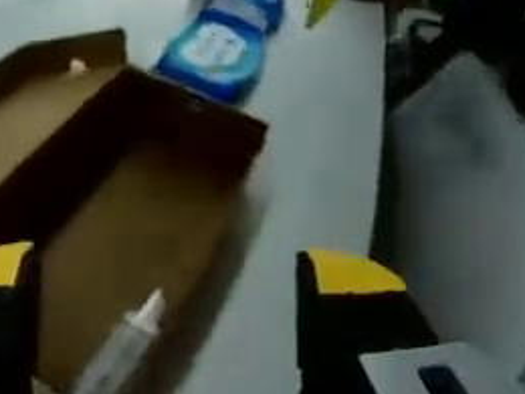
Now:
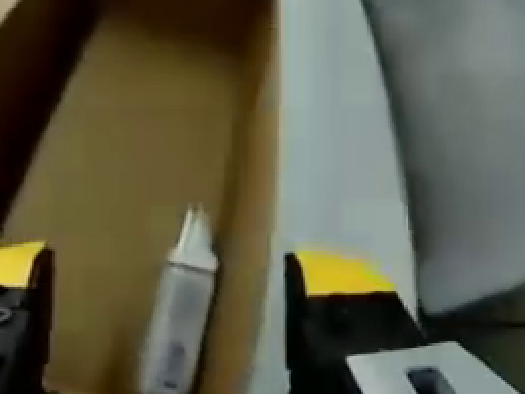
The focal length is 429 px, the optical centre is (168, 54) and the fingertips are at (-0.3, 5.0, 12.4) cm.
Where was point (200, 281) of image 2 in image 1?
[141, 341]
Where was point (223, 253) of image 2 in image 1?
[166, 327]
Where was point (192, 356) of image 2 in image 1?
[116, 385]
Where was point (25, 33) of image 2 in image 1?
[68, 147]
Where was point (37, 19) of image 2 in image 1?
[79, 138]
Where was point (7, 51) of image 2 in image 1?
[52, 157]
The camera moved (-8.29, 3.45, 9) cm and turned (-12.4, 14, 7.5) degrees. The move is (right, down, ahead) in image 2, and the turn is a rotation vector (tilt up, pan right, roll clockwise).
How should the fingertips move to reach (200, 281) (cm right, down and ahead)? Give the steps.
Same point in image 1: (141, 341)
Lens distortion: large, but it mostly cancels out here
Without the rotation = (141, 341) rotated by (12.4, -14, -7.5) degrees = (71, 236)
Disparity in x = 71 − 200 = -129 px
Pixels from centre = 71 − 168 = -97 px
Depth = (focal length × move right − pixels from centre × move ahead) ÷ disparity = (429 × (-8.29) − (-97) × 9) ÷ (-129) = (-3556.41 − (-873)) ÷ (-129) = -2683.41 ÷ (-129) = 20.8 cm
Right of the camera ≈ 1.7 cm
Down from the camera ≈ 12.2 cm
From the fingertips = (right, down, depth) − fingertips = (1.7, 12.2, 20.8) − (-0.3, 5.0, 12.4) = (2.0, 7.2, 8.4) cm
Between the fingers? no
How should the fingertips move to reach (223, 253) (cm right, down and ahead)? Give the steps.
Same point in image 1: (166, 327)
Lens distortion: large, but it mostly cancels out here
Without the rotation = (166, 327) rotated by (12.4, -14, -7.5) degrees = (92, 219)
Disparity in x = 92 − 223 = -131 px
Pixels from centre = 92 − 168 = -76 px
Depth = (focal length × move right − pixels from centre × move ahead) ÷ disparity = (429 × (-8.29) − (-76) × 9) ÷ (-131) = (-3556.41 − (-684)) ÷ (-131) = -2872.41 ÷ (-131) = 21.9 cm
Right of the camera ≈ 3.0 cm
Down from the camera ≈ 11.0 cm
From the fingertips = (right, down, depth) − fingertips = (3.0, 11.0, 21.9) − (-0.3, 5.0, 12.4) = (3.3, 6.0, 9.5) cm
Between the fingers? no
